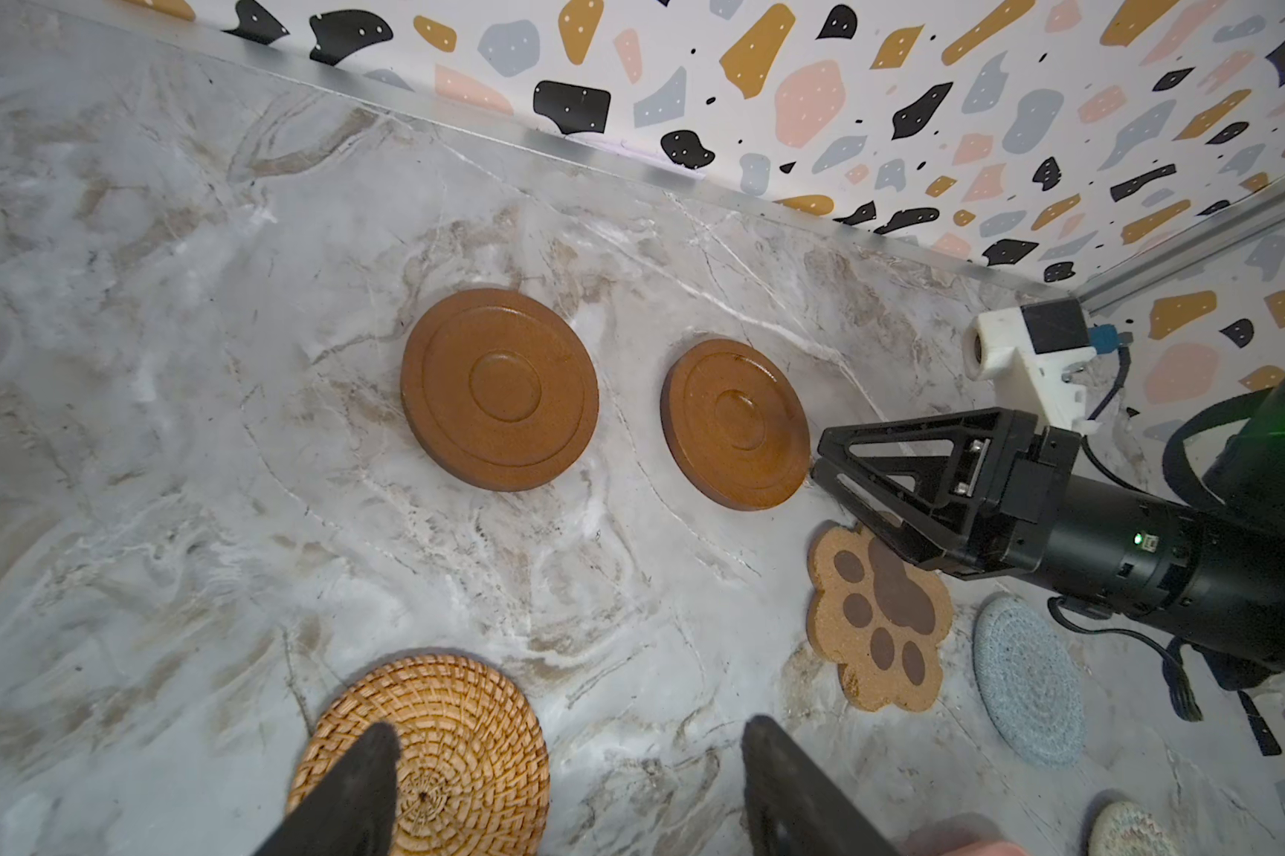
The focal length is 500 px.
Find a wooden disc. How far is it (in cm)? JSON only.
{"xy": [499, 374], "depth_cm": 27.4}
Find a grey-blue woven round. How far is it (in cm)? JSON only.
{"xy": [1030, 687], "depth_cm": 35.5}
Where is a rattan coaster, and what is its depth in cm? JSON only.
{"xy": [474, 783], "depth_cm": 21.6}
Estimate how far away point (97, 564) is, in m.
0.20
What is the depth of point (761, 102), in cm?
37.2
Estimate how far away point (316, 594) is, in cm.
22.0
